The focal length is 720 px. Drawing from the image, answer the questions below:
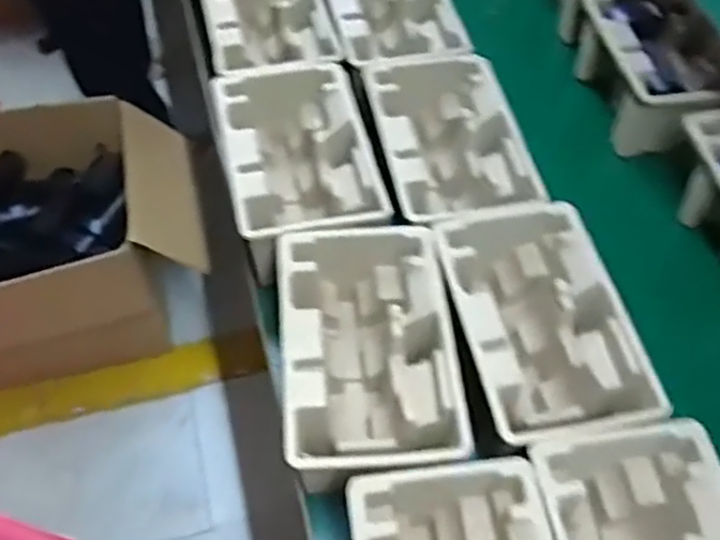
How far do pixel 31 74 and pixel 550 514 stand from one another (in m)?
2.091

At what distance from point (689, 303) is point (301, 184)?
1.493 feet

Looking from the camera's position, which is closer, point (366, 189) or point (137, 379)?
point (366, 189)

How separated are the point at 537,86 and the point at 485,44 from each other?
91 mm

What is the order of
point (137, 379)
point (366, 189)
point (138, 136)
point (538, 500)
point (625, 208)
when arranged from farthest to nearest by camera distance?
point (137, 379), point (138, 136), point (625, 208), point (366, 189), point (538, 500)

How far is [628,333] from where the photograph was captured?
613 mm

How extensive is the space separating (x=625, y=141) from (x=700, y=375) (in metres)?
0.284

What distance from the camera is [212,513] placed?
1386 millimetres

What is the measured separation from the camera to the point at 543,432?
565mm

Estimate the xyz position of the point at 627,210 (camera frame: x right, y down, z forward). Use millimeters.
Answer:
(330, -73, 883)

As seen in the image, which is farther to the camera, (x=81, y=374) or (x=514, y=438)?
(x=81, y=374)

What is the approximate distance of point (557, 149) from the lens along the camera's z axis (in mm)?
942

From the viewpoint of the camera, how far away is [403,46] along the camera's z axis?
0.924 meters

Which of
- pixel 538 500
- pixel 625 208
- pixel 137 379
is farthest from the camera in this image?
pixel 137 379

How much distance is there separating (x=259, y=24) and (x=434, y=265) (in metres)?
0.498

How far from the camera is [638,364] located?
1.963ft

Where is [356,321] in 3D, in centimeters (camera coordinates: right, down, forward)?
(-0.4, 5.3, 73.2)

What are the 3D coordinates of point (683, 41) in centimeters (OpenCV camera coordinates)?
(39.4, -27.9, 87.1)

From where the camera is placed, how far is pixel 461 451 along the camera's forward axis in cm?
55.4

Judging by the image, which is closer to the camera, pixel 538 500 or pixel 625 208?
pixel 538 500

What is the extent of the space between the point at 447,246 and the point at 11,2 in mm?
1851

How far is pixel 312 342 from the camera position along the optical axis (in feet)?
1.978

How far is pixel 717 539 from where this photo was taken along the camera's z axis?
52.6cm
